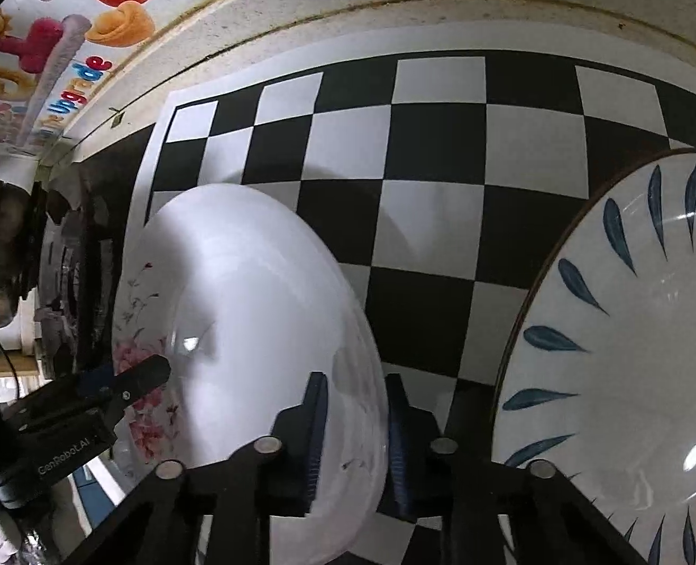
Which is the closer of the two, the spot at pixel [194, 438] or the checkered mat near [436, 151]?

the checkered mat near [436, 151]

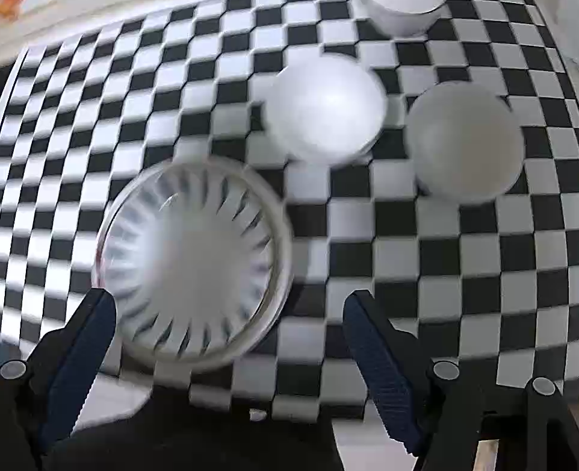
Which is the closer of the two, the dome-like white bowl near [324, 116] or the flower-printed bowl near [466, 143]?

the flower-printed bowl

